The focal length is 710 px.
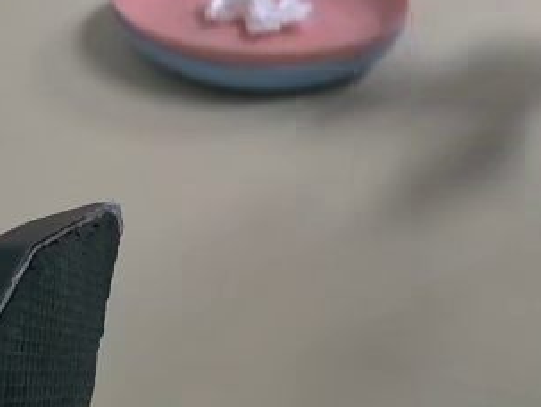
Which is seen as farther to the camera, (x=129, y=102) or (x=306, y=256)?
(x=129, y=102)

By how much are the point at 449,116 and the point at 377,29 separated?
0.092m

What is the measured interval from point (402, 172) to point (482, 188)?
0.129 ft

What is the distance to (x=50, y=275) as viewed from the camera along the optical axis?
0.080 m

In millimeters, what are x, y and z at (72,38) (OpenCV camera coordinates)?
(-128, -107, 454)

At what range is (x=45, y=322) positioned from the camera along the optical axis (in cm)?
7.8

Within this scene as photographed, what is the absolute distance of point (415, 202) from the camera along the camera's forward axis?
1.072 feet

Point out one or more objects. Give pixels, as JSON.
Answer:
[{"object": "light blue plate", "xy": [241, 74]}]

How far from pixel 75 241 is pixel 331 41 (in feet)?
1.221

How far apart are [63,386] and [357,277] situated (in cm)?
21.4

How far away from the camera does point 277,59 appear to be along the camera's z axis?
0.385 m

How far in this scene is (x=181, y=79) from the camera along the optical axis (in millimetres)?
415

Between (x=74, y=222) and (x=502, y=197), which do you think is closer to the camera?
(x=74, y=222)

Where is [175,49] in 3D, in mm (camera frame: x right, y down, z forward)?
(-53, -86, 393)

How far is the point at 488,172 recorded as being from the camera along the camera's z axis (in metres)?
0.347

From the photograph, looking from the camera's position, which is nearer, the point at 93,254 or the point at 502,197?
the point at 93,254

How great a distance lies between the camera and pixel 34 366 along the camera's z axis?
0.245 feet

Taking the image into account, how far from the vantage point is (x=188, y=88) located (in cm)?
40.6
